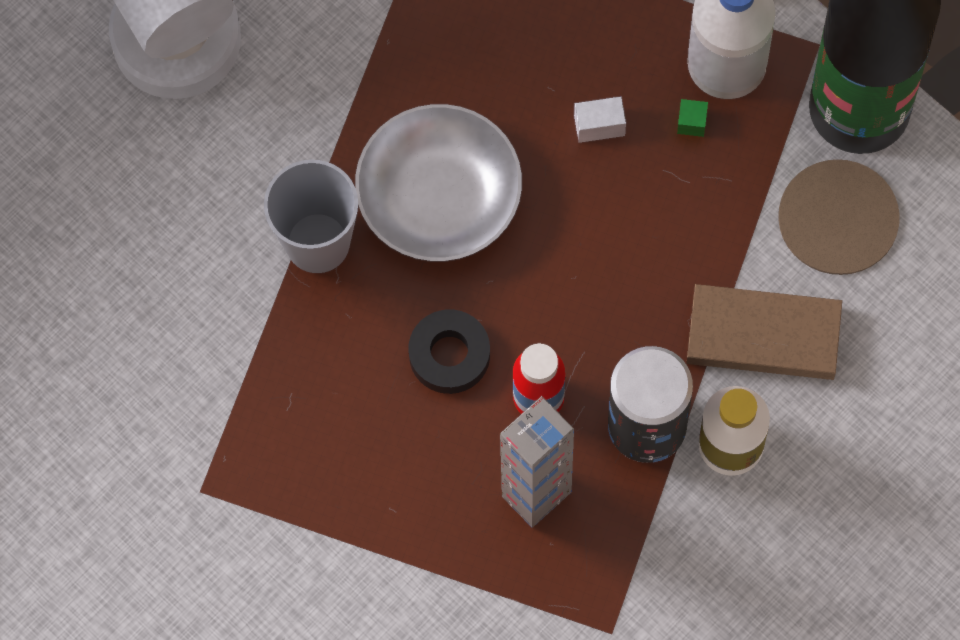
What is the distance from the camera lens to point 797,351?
297.3 cm

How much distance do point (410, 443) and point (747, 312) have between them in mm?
303

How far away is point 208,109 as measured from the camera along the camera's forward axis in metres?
3.069

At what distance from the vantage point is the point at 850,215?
3.027 meters

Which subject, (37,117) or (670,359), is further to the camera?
(37,117)

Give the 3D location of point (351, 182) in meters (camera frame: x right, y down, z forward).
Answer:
(-0.106, -0.114, 2.941)

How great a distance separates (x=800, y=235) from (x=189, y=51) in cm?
54.4

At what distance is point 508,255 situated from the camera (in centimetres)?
302.3

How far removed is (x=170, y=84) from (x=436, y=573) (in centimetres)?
48.1

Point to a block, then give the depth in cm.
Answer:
(600, 119), 302.7 cm

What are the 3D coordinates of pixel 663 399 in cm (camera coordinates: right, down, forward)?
(14.7, 6.4, 285.5)

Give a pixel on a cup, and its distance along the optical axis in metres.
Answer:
[312, 213], 3.030 metres

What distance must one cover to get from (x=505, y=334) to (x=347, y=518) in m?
0.207

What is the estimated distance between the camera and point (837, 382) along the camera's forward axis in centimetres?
298.6

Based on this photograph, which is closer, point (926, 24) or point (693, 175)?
point (926, 24)

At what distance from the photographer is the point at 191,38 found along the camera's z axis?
2.979m

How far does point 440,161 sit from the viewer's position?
3.046 meters

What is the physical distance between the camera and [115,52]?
10.012 ft
